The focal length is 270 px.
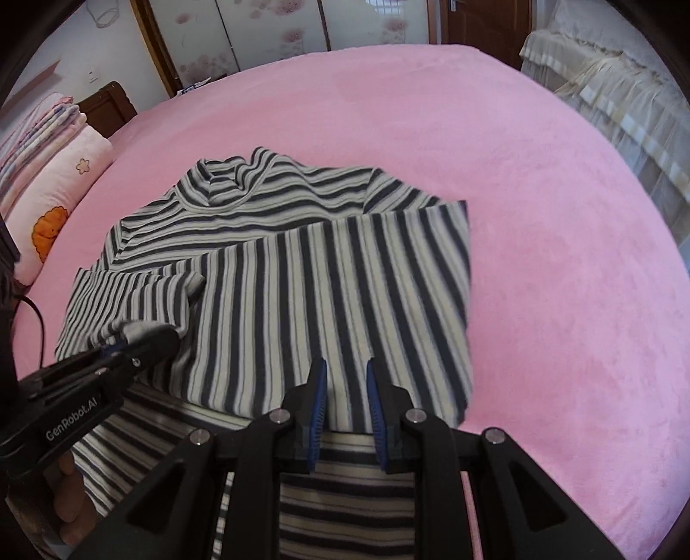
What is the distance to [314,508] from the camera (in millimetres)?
111

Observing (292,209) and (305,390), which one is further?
(292,209)

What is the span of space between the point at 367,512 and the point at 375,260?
163 millimetres

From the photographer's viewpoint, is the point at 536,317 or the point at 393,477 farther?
the point at 536,317

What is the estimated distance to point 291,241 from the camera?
20.4cm

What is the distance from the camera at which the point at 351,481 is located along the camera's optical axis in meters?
0.12

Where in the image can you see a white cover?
[625,98]

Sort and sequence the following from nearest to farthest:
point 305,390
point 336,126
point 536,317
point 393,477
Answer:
1. point 305,390
2. point 393,477
3. point 536,317
4. point 336,126

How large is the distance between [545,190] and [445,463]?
0.28 meters

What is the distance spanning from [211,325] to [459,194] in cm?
23.6

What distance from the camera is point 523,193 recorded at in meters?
0.20

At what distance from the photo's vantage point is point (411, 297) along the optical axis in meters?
0.17

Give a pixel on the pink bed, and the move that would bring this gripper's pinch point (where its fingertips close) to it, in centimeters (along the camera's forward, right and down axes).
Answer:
[538,258], offset (3.7, 15.2, -6.5)

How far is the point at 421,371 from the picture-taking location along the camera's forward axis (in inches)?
5.59

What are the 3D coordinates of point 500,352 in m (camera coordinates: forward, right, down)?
(0.141, 0.097, 0.036)

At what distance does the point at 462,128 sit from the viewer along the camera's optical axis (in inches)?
10.89

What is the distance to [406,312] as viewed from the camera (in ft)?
0.53

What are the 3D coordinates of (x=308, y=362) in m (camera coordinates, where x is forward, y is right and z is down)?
(0.155, -0.022, 0.041)

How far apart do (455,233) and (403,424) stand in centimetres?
15.5
